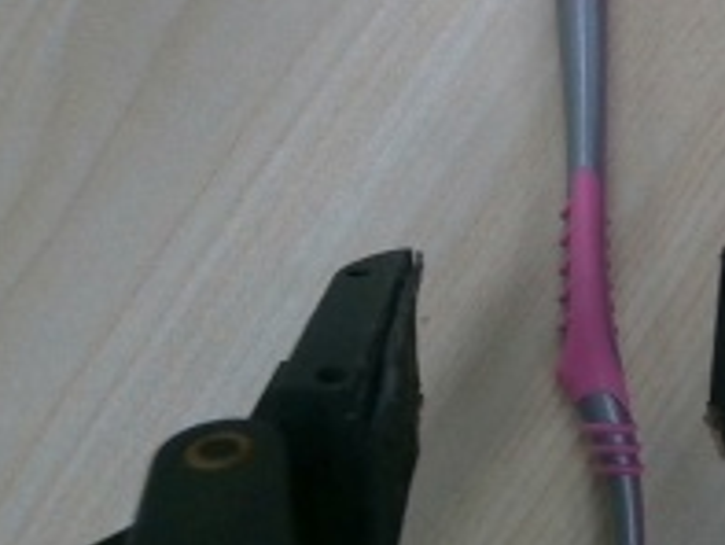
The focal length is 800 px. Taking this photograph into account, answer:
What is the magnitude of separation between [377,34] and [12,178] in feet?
0.23

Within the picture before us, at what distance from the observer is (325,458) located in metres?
0.07

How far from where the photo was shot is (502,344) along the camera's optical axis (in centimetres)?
13.7

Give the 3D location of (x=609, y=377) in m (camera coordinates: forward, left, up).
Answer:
(0.132, -0.042, -0.018)

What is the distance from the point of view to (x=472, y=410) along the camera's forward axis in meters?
0.14

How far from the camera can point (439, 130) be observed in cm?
13.9

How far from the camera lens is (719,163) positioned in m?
0.13

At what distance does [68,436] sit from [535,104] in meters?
0.10

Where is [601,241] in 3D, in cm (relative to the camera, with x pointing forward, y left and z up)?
(13.2, -4.1, 0.5)

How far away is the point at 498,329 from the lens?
13.7 centimetres

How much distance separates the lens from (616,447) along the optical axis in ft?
0.43

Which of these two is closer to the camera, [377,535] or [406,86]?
[377,535]

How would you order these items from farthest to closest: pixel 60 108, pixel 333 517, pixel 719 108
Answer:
pixel 60 108, pixel 719 108, pixel 333 517

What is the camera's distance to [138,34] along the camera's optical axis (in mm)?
149

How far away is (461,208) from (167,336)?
56mm

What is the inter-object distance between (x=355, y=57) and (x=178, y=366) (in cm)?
6.2

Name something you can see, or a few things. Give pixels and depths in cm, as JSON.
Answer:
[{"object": "pink-and-grey toothbrush", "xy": [583, 270], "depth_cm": 13.2}]
